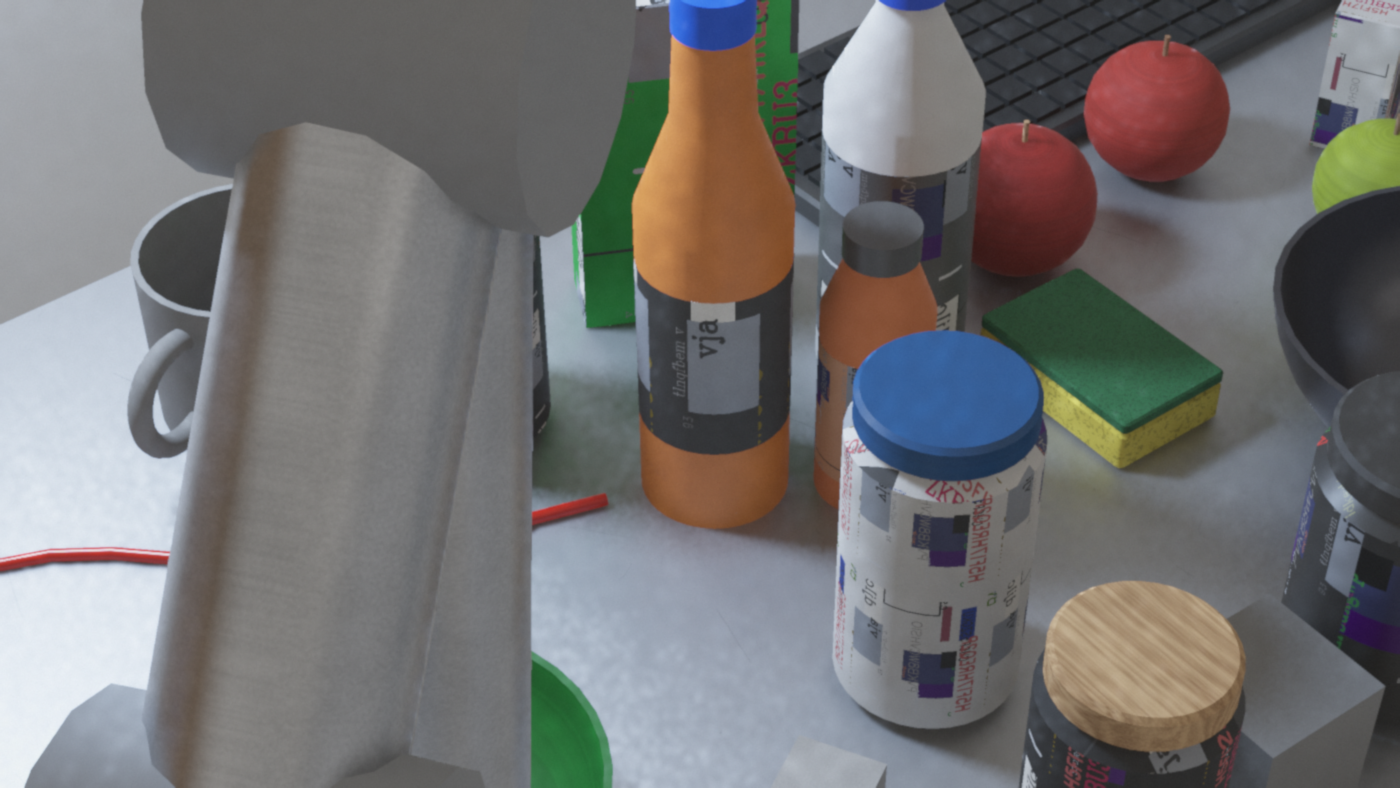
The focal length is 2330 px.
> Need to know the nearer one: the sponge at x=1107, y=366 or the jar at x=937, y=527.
The jar
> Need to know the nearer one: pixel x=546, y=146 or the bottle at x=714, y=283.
Pixel x=546, y=146
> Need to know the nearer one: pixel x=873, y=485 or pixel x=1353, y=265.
Pixel x=873, y=485
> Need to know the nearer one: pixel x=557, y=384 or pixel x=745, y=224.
Pixel x=745, y=224
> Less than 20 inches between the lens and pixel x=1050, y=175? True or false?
False
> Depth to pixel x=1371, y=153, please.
40.2 inches
